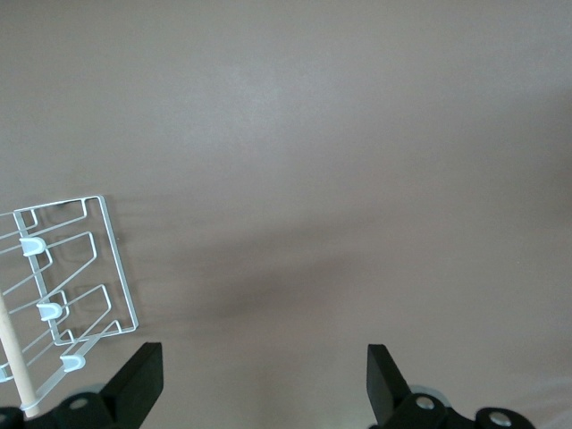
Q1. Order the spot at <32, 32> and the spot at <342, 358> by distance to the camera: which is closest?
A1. Pretty sure it's the spot at <32, 32>.

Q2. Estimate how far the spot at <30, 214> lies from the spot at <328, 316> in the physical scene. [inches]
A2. Approximately 19.6 inches.

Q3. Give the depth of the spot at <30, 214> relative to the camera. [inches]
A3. Its depth is about 20.8 inches.

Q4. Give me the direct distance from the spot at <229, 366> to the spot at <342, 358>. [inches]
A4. 7.7 inches or so.

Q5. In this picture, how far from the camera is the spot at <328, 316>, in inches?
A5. Looks like 23.1 inches.

